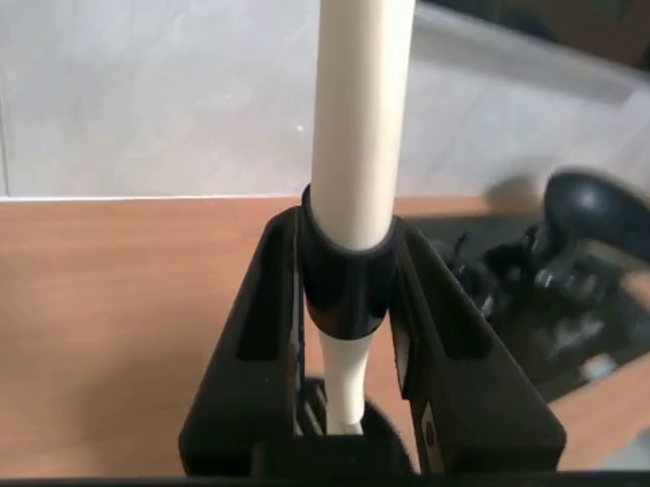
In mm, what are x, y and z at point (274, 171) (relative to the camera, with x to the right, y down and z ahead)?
(-88, -125, 763)

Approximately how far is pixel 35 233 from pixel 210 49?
13.22 inches

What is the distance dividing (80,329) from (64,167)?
0.276m

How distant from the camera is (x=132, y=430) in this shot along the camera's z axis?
1.430 feet

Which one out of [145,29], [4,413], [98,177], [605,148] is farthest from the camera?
[605,148]

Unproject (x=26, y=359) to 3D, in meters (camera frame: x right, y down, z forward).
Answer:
(-0.311, 0.121, 0.441)

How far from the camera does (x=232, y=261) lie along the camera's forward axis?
65.7 centimetres

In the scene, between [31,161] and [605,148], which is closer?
[31,161]

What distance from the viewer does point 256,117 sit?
69.1 cm

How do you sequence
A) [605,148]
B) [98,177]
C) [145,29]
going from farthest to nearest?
[605,148] > [98,177] > [145,29]

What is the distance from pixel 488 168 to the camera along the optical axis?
0.820 meters

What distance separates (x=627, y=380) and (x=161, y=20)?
0.811 meters

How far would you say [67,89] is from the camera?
554 millimetres

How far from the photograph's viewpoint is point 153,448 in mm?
432

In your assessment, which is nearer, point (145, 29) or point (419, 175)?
point (145, 29)

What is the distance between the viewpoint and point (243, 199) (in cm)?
77.7

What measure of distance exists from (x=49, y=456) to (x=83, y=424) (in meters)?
0.039

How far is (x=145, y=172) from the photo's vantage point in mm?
684

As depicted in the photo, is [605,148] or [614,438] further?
[605,148]

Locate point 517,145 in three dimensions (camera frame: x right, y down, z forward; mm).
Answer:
(356, -181, 820)

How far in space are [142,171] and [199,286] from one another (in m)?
0.222

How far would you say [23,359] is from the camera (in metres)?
0.440

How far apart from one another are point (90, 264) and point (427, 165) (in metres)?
0.541
